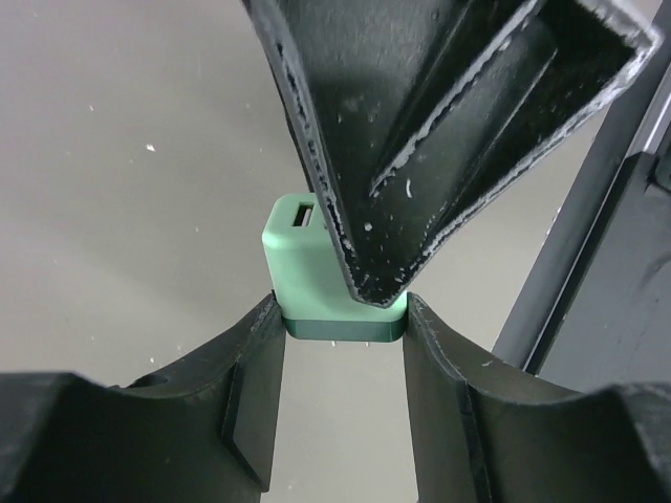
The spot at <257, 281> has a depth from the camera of 305 mm.
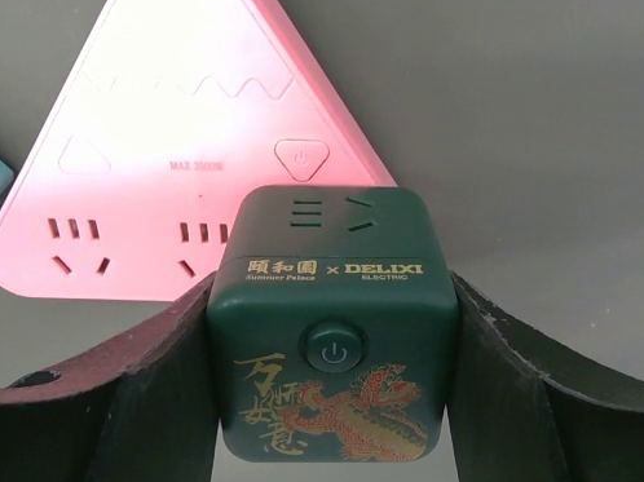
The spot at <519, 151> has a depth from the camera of 185 mm.
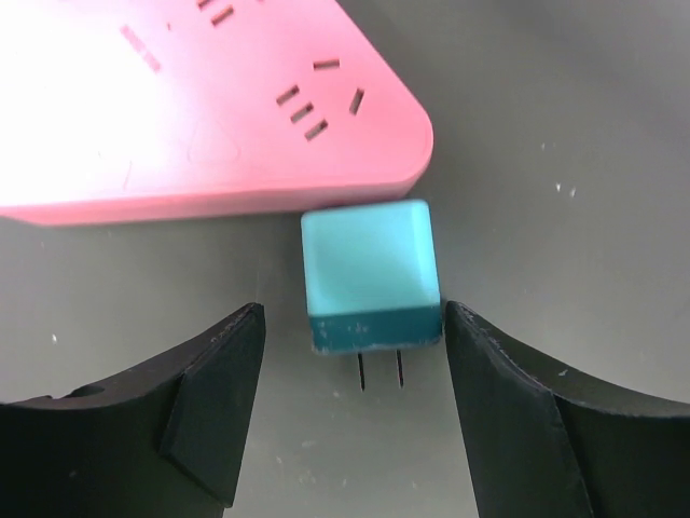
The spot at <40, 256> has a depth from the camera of 161 mm.
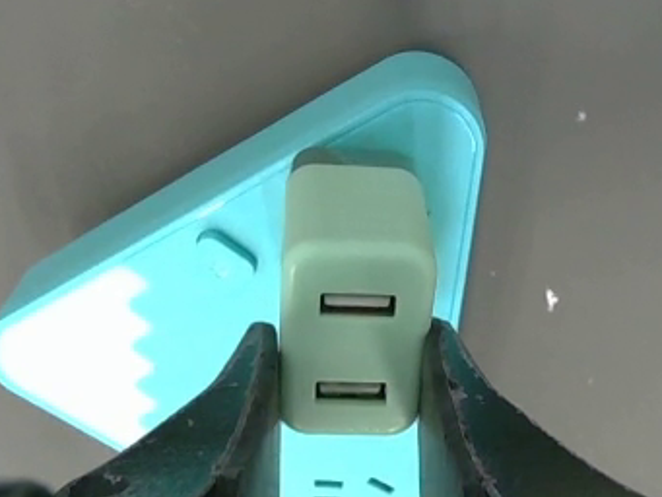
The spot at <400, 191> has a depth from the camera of 137 mm.
